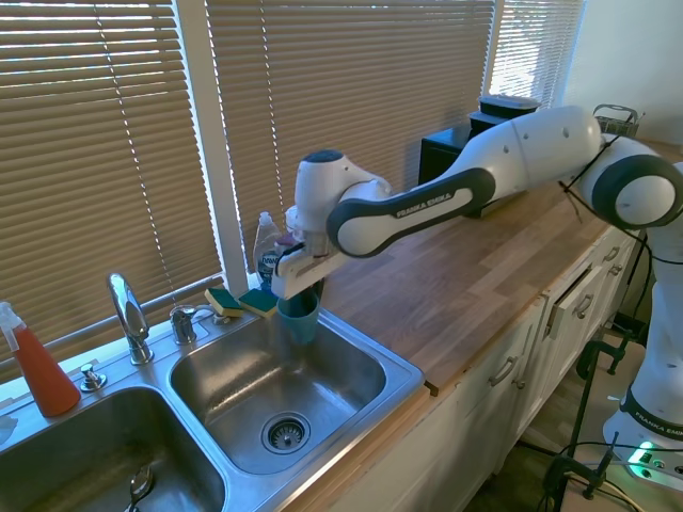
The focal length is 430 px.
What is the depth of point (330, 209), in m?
0.748
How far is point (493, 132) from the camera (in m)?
0.651
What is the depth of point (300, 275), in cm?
79.9
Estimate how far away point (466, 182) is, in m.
0.622
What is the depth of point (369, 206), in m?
0.650
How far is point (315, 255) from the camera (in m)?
0.809
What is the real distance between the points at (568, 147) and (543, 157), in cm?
3.4
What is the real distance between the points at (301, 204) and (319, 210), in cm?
3.6
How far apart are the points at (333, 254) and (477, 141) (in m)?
0.351
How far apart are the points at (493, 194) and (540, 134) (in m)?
0.104
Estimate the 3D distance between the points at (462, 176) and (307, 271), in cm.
33.9
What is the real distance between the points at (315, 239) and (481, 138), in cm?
32.4
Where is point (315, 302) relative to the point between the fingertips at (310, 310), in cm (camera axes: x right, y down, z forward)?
1.3, -2.0, -2.0
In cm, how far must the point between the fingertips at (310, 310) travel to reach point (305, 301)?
3.4
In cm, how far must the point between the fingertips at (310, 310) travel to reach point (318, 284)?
7.6
